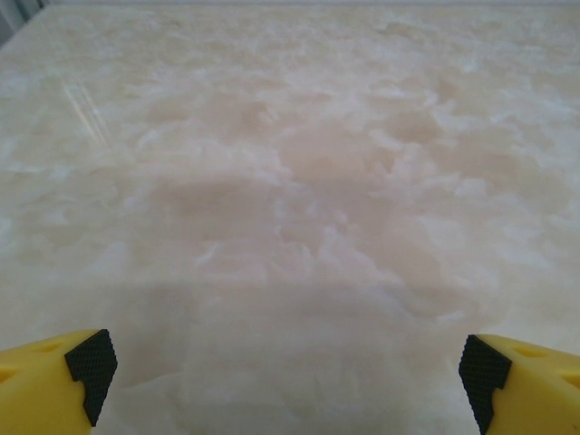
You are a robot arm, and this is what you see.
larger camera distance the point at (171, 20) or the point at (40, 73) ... point at (171, 20)
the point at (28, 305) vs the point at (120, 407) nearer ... point at (120, 407)
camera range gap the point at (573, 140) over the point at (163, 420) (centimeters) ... 9.5
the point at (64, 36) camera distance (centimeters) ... 33.7
